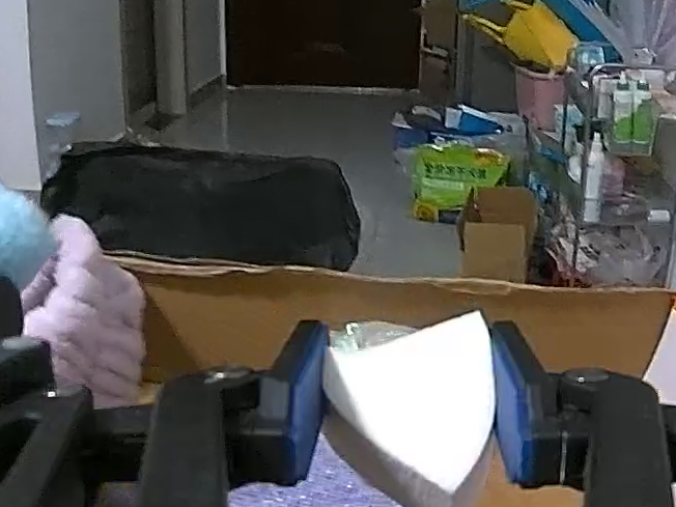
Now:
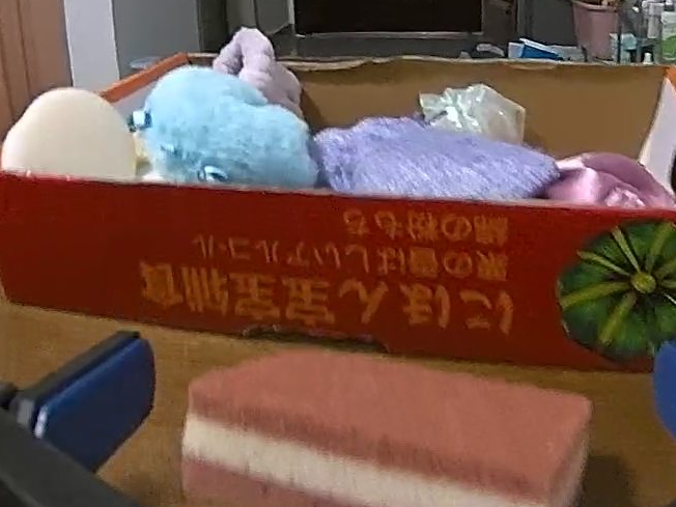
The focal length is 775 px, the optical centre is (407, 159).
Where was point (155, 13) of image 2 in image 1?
[75, 65]
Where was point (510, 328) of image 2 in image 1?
out of view
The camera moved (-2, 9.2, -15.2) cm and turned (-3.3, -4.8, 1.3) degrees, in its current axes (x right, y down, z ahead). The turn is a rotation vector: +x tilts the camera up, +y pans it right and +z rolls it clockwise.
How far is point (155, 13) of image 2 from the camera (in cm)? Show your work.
In image 1: (75, 65)
Lens distortion: too large to triangulate
Depth ~ 299.3 cm
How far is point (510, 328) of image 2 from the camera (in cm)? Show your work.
In image 1: out of view, so can't triangulate
Depth ~ 27.9 cm
